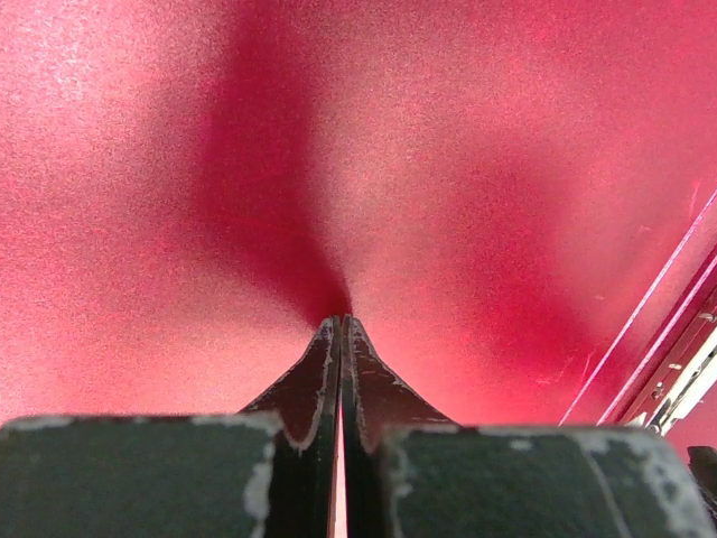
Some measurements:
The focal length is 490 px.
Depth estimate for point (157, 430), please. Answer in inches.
1.3 in

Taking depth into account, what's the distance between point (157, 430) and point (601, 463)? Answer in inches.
1.2 in

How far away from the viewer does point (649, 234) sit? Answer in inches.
6.7 in

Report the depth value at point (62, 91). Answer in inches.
3.9 in

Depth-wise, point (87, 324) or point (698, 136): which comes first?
point (87, 324)

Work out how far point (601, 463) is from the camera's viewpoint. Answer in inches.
1.3 in

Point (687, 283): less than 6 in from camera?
no

